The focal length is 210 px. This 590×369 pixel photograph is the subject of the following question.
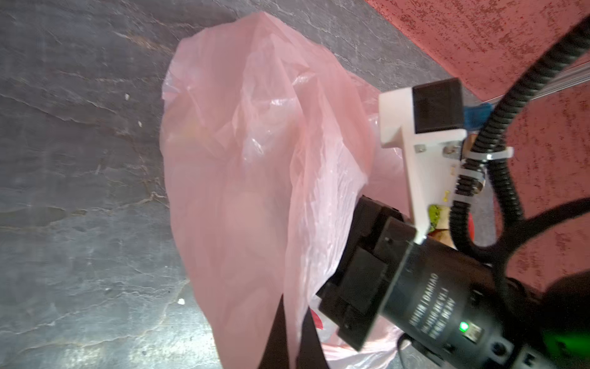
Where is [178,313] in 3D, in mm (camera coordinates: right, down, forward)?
(-122, 126, 219)

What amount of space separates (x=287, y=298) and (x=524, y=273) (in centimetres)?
83.9

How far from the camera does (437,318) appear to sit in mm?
113

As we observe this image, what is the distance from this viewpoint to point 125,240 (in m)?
0.21

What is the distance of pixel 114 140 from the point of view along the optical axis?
8.37 inches

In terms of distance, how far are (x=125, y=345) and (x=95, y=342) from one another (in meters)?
0.02

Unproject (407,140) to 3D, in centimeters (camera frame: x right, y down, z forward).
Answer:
(7.1, -2.6, 13.3)

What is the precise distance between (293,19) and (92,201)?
368 millimetres

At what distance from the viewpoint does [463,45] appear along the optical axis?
0.55 m

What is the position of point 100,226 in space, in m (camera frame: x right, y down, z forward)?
(-0.186, 0.037, 0.199)

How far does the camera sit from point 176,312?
21.9cm

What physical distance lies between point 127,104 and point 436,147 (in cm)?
28.7

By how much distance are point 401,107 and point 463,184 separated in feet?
0.19

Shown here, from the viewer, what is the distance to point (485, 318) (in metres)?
0.11

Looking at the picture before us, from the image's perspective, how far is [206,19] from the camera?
0.906 feet

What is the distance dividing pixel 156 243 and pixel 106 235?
0.140 ft

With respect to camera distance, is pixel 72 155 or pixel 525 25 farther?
pixel 525 25

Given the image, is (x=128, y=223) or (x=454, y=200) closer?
(x=454, y=200)

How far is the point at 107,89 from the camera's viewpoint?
215mm

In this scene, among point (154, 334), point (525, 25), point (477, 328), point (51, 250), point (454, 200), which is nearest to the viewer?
point (477, 328)

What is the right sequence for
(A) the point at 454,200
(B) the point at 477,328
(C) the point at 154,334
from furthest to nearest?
(C) the point at 154,334
(A) the point at 454,200
(B) the point at 477,328

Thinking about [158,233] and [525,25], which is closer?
[158,233]

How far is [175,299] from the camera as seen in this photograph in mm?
220
